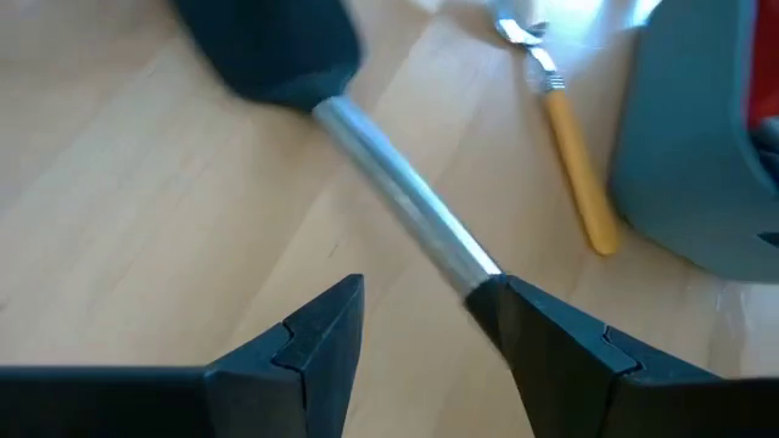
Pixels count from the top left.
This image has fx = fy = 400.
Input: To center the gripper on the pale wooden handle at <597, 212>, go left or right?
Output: That's right.
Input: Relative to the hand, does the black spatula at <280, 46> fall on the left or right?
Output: It's left for the black spatula at <280, 46>.
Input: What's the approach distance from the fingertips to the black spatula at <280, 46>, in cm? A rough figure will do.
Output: Roughly 10 cm.
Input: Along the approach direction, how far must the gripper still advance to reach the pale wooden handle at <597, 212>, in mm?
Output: About 110 mm.
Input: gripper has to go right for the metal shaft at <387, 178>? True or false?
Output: false
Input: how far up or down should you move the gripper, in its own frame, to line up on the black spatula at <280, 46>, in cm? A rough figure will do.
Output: Shift 7 cm up.
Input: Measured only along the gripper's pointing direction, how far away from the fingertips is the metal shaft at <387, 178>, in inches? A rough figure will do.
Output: Approximately 3 in.
